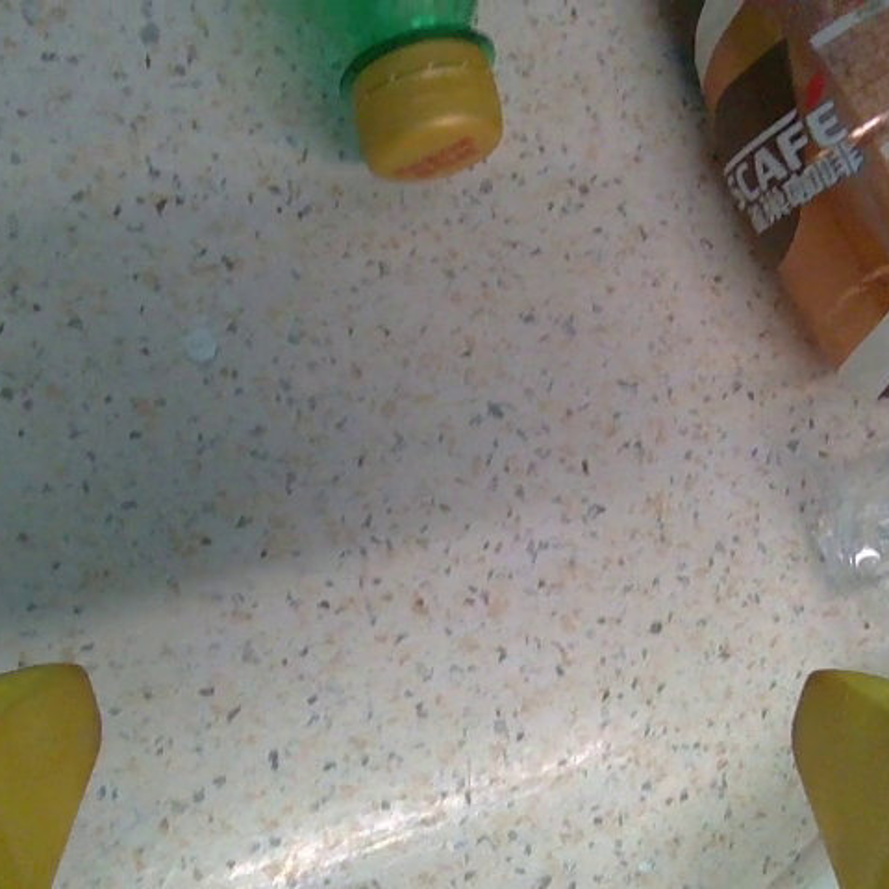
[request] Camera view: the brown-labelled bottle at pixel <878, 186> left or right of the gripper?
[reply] Right
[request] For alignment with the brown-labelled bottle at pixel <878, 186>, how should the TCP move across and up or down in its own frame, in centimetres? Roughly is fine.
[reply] 10 centimetres right, 5 centimetres up
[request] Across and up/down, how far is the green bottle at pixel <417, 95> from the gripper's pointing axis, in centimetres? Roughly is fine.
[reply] 1 centimetre left, 7 centimetres up
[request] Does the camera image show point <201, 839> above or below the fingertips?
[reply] Below
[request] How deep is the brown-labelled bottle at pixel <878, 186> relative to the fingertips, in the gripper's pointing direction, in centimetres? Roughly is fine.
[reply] 11 centimetres
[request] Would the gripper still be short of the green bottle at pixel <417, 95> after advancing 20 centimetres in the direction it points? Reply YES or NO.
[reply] NO
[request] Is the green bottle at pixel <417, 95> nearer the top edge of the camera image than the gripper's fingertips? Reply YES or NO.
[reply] YES
